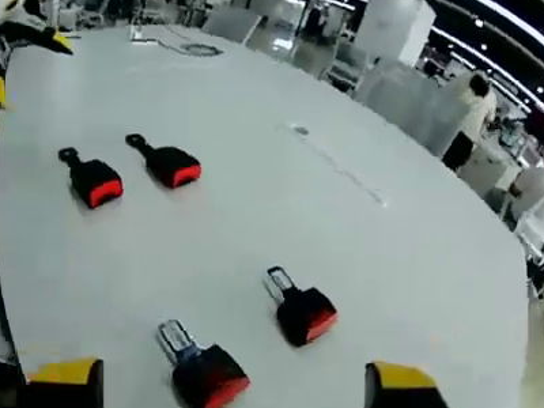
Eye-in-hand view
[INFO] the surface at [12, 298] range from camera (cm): 18.6
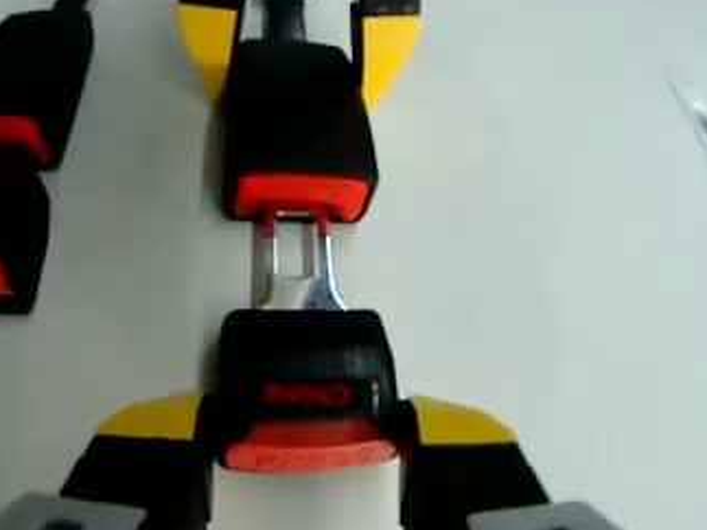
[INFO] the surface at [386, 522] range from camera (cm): 13.3
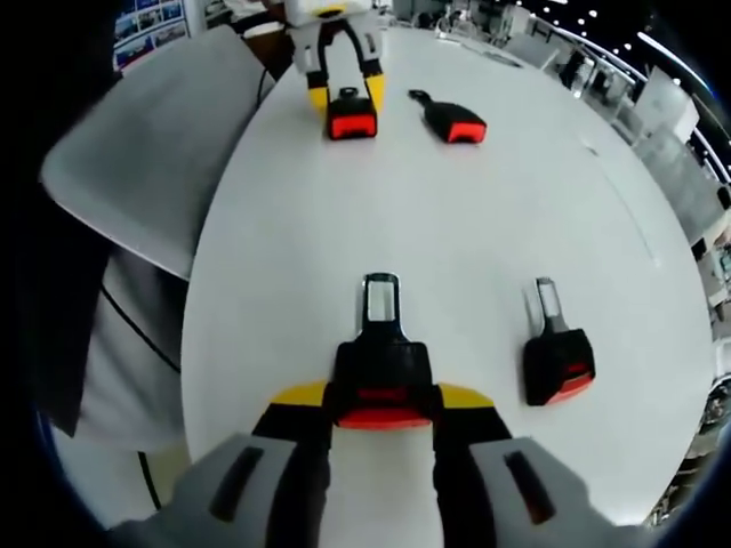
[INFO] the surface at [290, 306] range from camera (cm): 14.7
